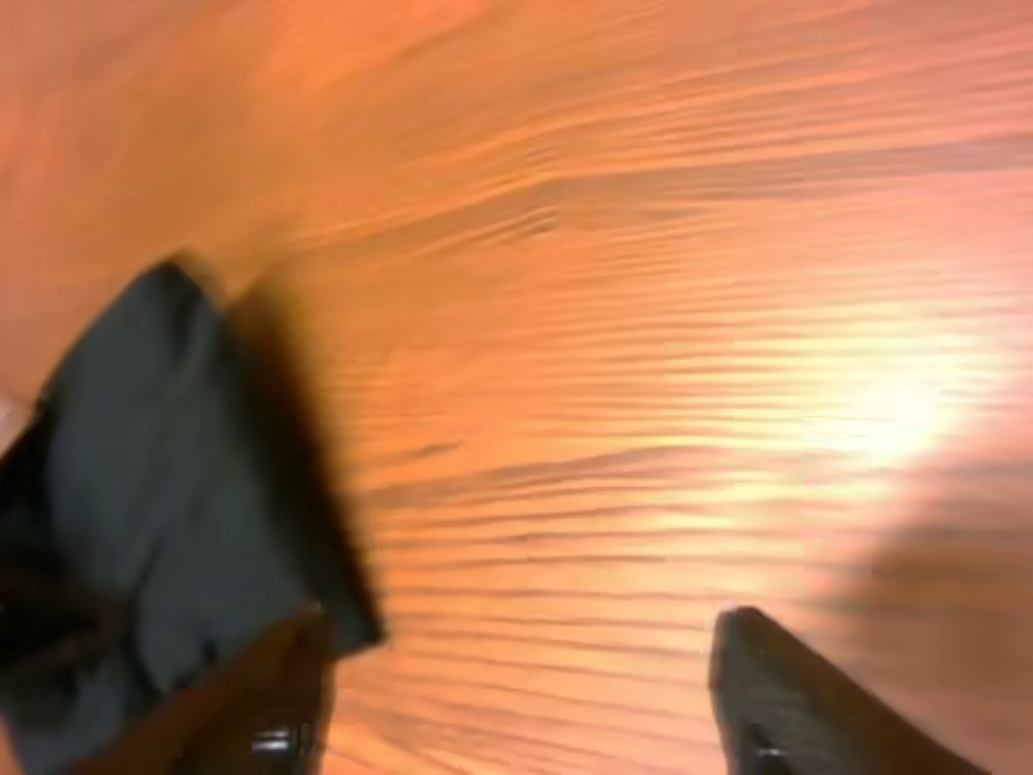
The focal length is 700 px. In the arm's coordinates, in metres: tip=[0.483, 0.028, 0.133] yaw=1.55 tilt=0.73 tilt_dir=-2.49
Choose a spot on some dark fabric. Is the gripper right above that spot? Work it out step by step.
Dark fabric: at (162, 504)
Spot straight below the gripper: (744, 543)
Gap right in the image ≈ -0.255 m
Gap up in the image ≈ 0.006 m
Image right, in the arm's axes = (cos(yaw), sin(yaw)) = (cos(1.55), sin(1.55)) = (0.021, 1.000)
Image up, in the arm's axes = (-sin(yaw), cos(yaw)) = (-1.000, 0.021)
Move = gap right · image right + gap up · image up = -0.255 · (0.021, 1.000) + 0.006 · (-1.000, 0.021) = (-0.011, -0.255) m
Target = tip + move = (0.483, 0.028) + (-0.011, -0.255) = (0.472, -0.227) m
Length of the move = √((-0.011)² + (-0.255)²) = 0.255 m
Lined up (within 0.02 m)? 0.255 ≥ 0.02, so no
